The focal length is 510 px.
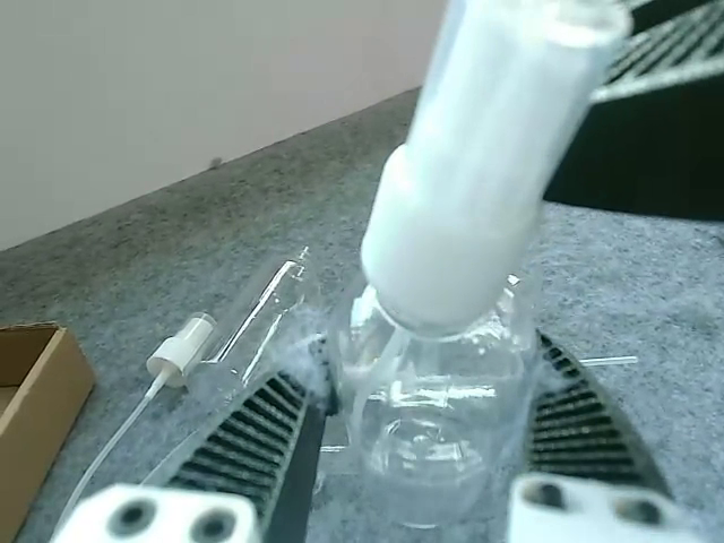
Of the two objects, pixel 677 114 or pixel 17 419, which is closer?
pixel 677 114

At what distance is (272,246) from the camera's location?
37.6cm

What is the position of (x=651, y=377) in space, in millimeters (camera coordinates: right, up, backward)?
(142, -52, -251)

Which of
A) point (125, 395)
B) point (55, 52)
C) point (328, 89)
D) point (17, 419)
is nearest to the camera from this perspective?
point (17, 419)

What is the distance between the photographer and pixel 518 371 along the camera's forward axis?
10.3 centimetres

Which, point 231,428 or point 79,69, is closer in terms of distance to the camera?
point 231,428

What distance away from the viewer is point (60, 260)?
1.281ft

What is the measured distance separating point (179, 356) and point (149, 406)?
3.1 cm

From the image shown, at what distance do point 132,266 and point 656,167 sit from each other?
368mm

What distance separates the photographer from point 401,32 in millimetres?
559

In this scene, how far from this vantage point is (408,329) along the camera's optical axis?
9.7cm

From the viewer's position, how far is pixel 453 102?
0.228 ft

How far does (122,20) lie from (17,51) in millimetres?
78

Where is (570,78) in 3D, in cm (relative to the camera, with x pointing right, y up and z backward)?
(2.7, 2.5, -6.6)

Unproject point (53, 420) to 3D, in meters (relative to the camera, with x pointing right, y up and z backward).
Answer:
(-0.149, -0.073, -0.248)

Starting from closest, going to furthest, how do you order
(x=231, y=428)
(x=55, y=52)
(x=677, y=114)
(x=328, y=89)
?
(x=677, y=114) < (x=231, y=428) < (x=55, y=52) < (x=328, y=89)

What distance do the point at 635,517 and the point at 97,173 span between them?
18.08 inches

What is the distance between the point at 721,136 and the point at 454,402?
6.4 cm

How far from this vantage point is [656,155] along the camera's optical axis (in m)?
0.07

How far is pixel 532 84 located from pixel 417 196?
2.3 centimetres

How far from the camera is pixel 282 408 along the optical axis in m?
0.10

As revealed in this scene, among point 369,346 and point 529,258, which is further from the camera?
point 529,258

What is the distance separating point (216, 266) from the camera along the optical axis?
0.36 metres
